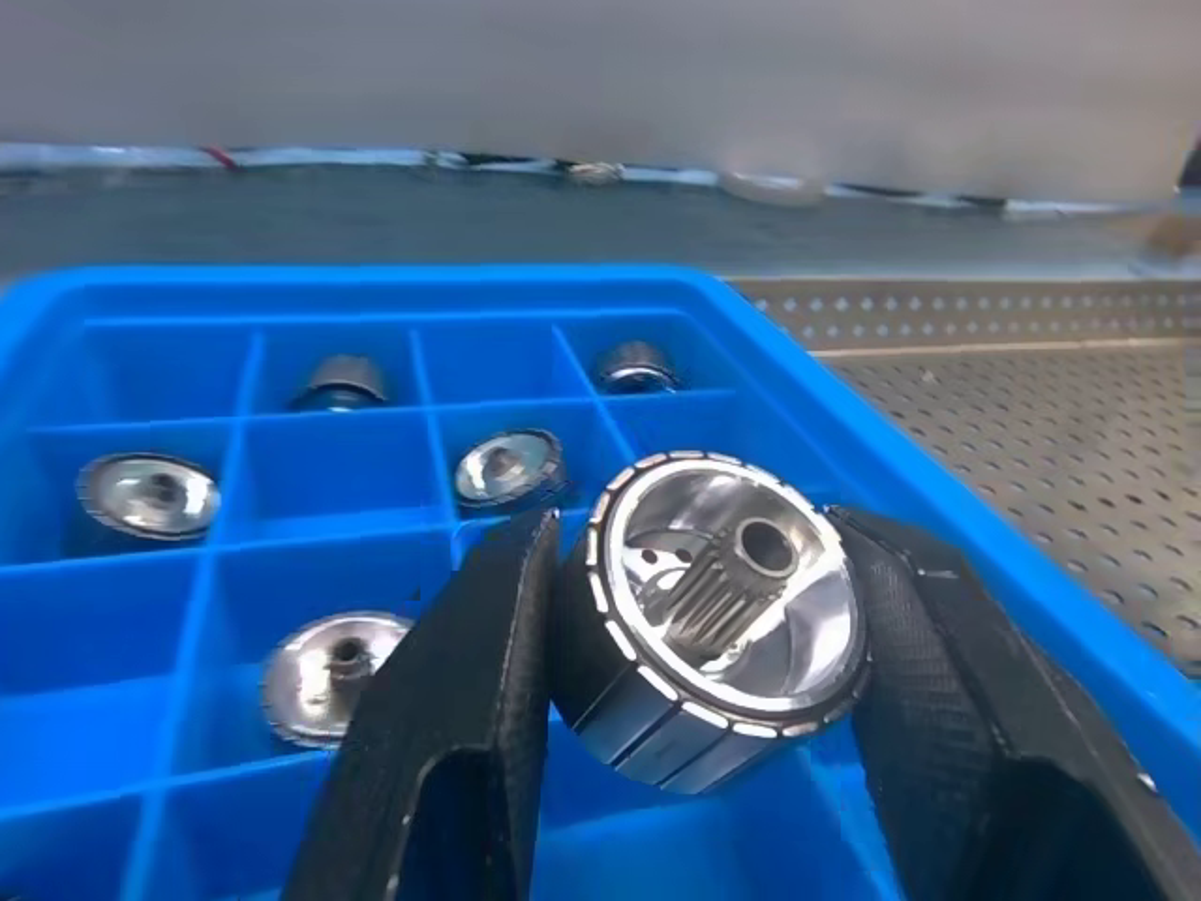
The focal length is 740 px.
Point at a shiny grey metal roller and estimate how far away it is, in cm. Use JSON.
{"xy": [710, 637], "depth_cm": 8.5}
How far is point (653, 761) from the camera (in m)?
0.082
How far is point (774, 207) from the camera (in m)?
0.625
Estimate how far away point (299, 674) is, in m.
0.148
